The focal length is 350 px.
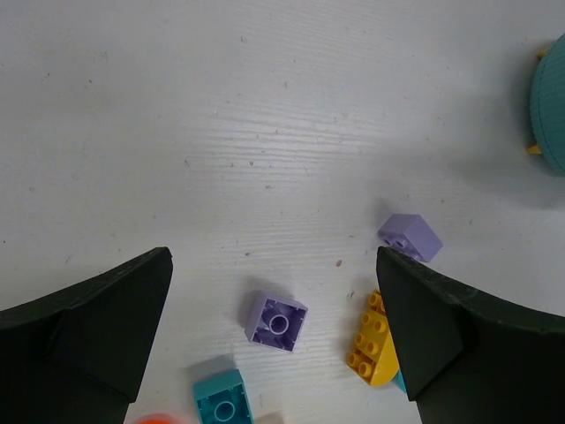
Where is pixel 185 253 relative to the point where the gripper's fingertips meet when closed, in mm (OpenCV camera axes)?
(-60, 8, 79)

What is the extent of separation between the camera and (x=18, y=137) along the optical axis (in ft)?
0.652

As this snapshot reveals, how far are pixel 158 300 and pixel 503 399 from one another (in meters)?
0.117

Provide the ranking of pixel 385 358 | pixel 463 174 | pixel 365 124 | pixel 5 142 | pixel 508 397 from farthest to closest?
pixel 463 174 → pixel 365 124 → pixel 385 358 → pixel 5 142 → pixel 508 397

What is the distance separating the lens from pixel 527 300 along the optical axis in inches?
12.63

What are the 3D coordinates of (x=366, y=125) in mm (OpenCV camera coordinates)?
(63, -70, 266)

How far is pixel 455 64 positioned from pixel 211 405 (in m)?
0.323

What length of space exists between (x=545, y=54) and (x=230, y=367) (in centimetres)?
36.7

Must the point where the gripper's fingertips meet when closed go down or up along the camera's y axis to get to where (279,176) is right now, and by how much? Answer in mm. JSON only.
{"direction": "up", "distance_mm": 45}

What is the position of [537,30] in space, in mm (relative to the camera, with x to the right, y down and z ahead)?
(233, -173, 317)

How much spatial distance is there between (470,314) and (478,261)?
26.2cm

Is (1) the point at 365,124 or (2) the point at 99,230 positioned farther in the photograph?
(1) the point at 365,124

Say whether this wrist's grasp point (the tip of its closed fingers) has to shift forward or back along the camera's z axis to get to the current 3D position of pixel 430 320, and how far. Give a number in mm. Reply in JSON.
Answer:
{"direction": "back", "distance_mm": 54}

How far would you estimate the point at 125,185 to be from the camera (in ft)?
0.710

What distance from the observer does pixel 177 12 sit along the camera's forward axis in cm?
22.3

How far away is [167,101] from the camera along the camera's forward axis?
22.3 centimetres

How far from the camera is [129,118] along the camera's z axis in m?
0.216

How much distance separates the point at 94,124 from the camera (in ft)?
0.690

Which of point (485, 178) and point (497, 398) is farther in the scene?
point (485, 178)

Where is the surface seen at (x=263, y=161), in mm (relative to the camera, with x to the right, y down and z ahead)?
(-15, -39, 243)

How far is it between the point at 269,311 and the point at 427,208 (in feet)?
0.512

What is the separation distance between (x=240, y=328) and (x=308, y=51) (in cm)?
20.4

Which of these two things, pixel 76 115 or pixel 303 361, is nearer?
pixel 76 115

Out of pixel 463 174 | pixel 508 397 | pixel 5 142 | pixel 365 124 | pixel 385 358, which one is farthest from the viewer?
pixel 463 174

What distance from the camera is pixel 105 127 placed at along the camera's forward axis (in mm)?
212

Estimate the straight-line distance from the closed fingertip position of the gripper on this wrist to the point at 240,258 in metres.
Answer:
0.094

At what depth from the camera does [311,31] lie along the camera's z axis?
0.824ft
